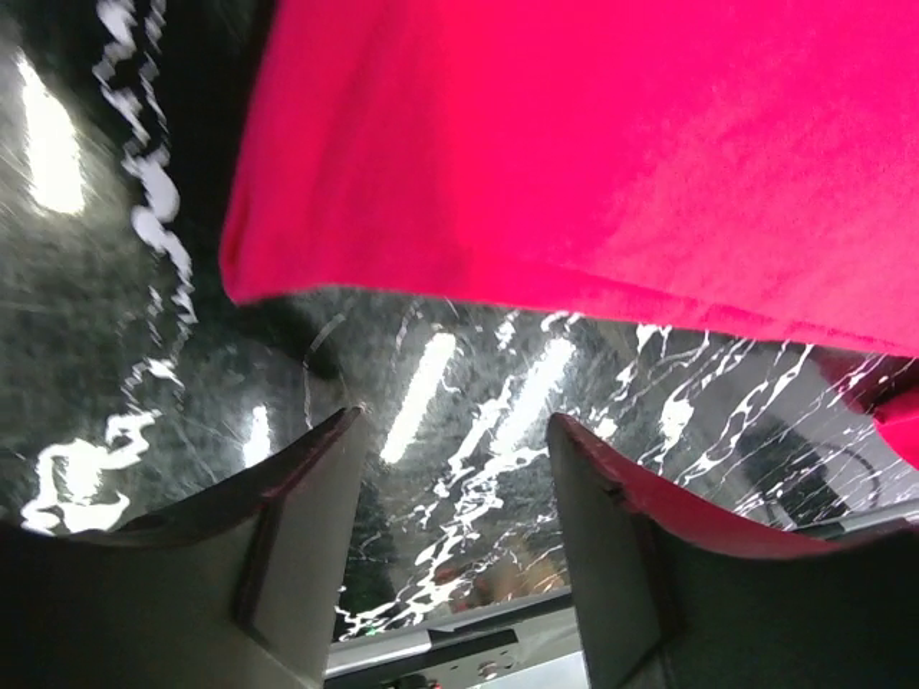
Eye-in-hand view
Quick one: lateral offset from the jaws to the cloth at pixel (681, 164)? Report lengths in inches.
2.2 inches to the right
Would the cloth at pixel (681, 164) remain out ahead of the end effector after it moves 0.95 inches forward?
yes
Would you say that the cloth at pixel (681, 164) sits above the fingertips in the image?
yes
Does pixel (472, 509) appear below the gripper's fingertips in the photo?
yes
